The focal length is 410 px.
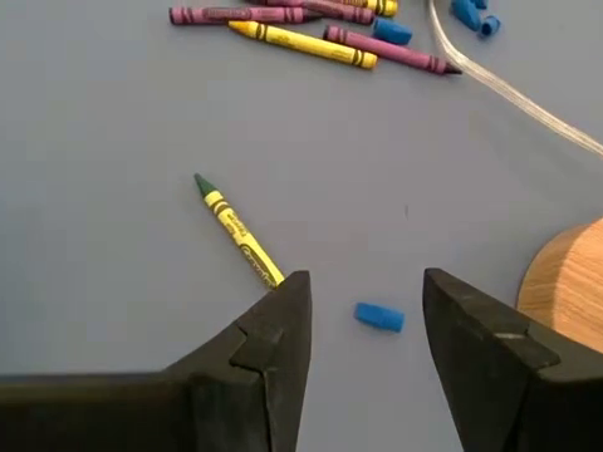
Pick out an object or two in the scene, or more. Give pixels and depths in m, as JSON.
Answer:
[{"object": "yellow crayon", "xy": [240, 232], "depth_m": 0.211}]

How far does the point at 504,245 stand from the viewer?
23.0cm

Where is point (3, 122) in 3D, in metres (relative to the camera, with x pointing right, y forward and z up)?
(-0.156, 0.222, 0.054)

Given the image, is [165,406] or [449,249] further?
[449,249]

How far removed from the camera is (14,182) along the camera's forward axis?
0.214 m

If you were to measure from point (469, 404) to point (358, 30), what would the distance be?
0.798ft

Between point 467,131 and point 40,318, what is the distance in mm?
253

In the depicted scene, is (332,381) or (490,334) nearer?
(490,334)

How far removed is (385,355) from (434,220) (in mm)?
81

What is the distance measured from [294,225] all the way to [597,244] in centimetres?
15.9

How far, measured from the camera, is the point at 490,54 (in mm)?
266

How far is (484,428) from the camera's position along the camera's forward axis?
0.072 m

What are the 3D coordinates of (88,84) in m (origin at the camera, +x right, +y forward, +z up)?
(-0.118, 0.232, 0.078)

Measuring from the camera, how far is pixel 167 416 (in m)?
0.036

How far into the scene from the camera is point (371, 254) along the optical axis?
22.1 cm

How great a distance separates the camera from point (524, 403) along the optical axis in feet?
0.196

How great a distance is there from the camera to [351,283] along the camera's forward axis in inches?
8.49

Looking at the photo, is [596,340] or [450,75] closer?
[596,340]
